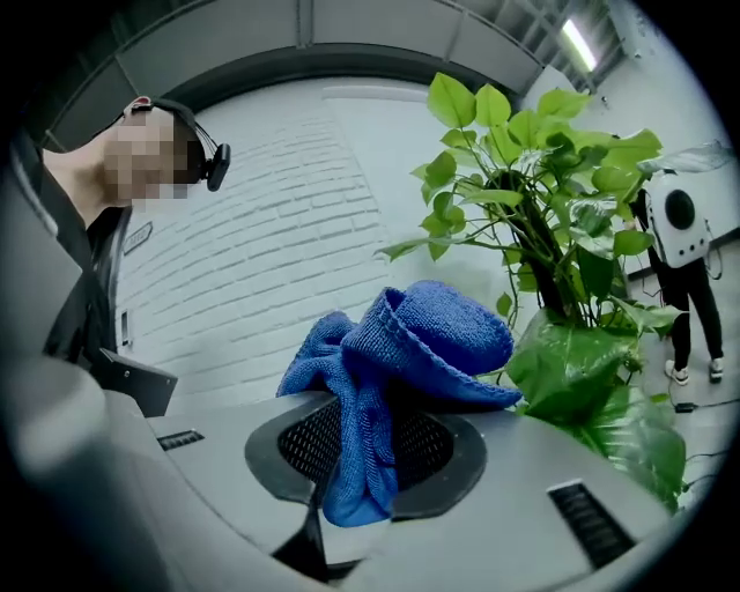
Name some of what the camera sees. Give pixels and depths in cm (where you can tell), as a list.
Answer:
- plant (544, 230)
- cloth (398, 348): 7.6 cm

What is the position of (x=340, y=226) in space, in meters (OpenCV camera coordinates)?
(-0.110, -0.258, 0.608)

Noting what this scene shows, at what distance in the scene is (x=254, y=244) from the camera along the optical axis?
550mm

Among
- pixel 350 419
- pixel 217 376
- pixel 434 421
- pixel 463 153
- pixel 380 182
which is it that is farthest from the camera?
pixel 380 182

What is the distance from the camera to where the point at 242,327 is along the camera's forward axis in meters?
0.49

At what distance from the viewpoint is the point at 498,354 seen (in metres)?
0.07

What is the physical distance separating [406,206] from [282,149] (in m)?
0.68

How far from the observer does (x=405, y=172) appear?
27.94 inches

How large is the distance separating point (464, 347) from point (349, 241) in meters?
0.58

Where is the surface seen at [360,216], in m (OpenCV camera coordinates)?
(-0.040, -0.302, 0.627)

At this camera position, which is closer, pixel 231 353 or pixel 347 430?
pixel 347 430

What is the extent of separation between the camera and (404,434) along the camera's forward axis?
0.08 metres

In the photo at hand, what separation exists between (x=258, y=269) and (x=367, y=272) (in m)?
0.37

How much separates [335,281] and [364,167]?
557mm

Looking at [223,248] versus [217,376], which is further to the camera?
[223,248]

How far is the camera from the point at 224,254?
0.53 m

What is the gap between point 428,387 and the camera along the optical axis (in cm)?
7.3

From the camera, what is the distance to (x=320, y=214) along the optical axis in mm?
607
